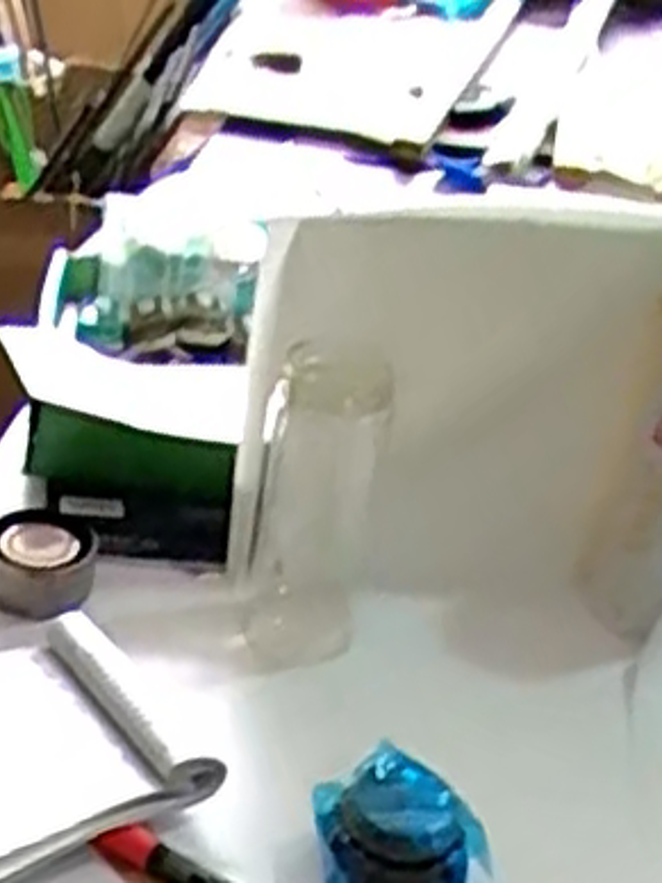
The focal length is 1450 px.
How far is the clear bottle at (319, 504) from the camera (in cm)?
77.2
